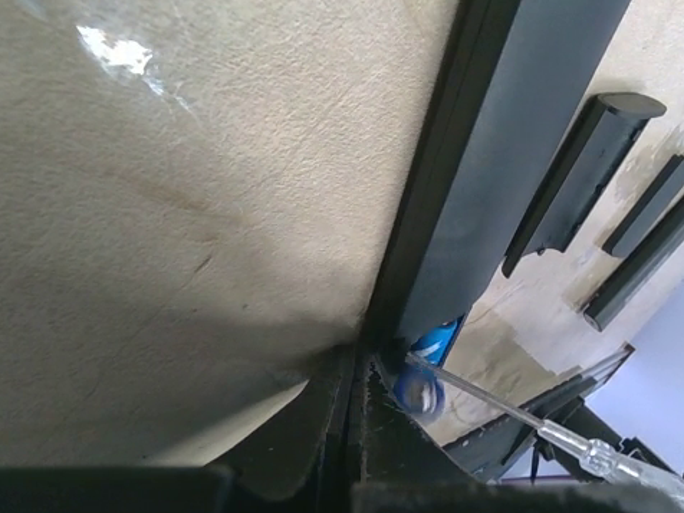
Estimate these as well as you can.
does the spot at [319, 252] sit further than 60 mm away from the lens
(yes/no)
Yes.

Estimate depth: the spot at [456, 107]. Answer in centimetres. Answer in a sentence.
The spot at [456, 107] is at a depth of 10 cm.

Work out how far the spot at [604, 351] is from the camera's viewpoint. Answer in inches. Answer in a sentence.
Along the camera's viewing axis, the spot at [604, 351] is 24 in out.

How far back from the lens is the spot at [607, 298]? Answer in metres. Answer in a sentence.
The spot at [607, 298] is at a depth of 0.33 m.

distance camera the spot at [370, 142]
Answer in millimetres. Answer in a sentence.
The spot at [370, 142] appears at a camera distance of 100 mm.

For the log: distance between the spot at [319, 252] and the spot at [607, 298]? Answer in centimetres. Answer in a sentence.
The distance separating the spot at [319, 252] and the spot at [607, 298] is roughly 27 cm.

